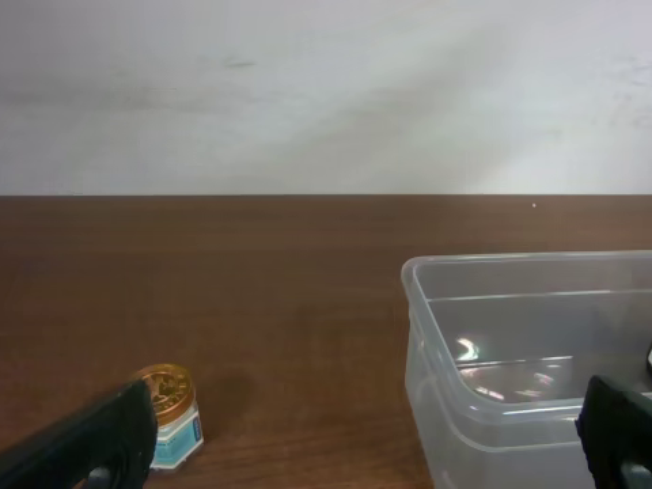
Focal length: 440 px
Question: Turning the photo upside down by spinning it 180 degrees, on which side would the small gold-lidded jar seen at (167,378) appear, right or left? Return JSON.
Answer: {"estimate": "right"}

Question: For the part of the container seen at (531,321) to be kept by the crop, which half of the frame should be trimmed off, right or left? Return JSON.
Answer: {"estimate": "left"}

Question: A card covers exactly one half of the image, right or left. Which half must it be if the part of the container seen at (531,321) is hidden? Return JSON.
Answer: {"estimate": "right"}

